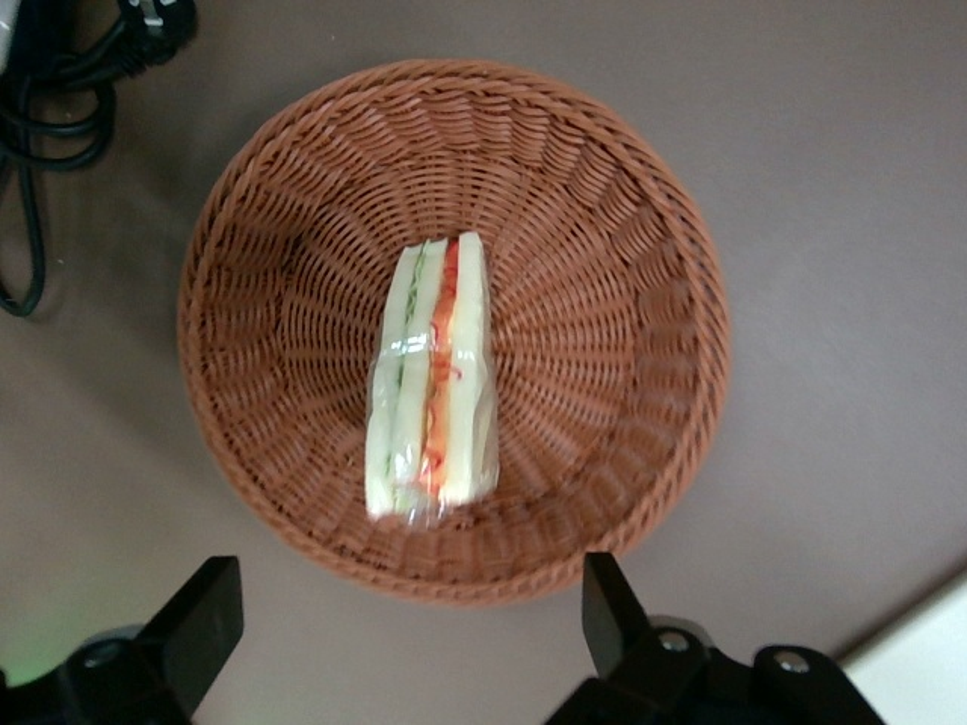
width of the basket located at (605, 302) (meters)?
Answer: 0.290 meters
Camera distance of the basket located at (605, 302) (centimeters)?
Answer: 33.3 centimeters
